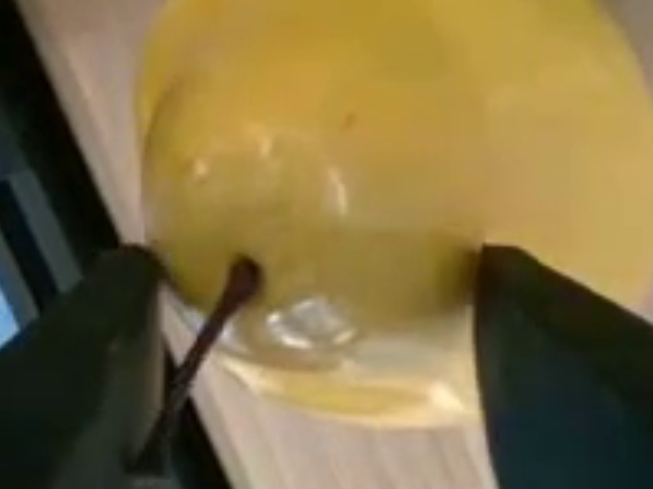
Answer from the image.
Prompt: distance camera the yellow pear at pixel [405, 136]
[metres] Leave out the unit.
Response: 0.116

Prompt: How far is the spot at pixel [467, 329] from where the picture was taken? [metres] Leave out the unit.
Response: 0.123

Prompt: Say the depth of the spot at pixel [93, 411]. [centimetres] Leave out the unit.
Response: 6.9

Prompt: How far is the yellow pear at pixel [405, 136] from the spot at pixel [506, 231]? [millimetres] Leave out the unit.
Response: 18

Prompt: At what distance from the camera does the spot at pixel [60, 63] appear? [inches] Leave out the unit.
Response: 7.5

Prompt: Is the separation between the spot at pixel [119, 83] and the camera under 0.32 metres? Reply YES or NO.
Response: YES

